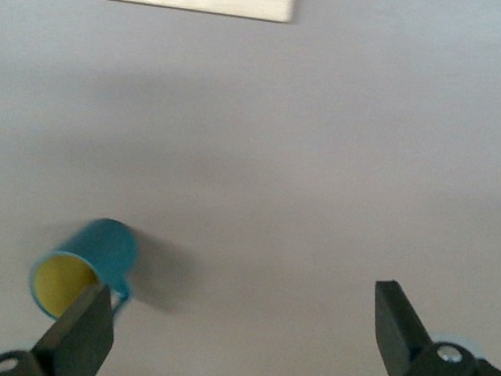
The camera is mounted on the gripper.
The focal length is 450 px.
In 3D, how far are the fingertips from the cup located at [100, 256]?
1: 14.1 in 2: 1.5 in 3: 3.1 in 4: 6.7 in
1
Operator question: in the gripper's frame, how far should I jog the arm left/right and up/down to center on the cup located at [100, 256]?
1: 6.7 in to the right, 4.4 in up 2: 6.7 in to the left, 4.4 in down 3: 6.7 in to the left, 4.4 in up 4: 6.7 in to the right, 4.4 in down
2
